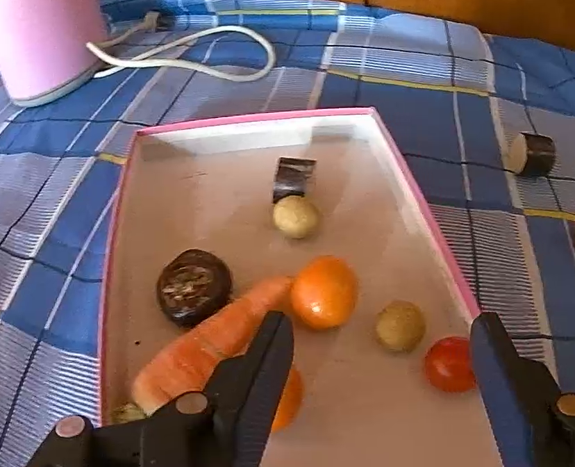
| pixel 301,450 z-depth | 19 cm |
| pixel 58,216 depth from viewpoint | 30 cm |
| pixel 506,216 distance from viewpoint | 28 cm |
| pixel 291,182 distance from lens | 27 cm |
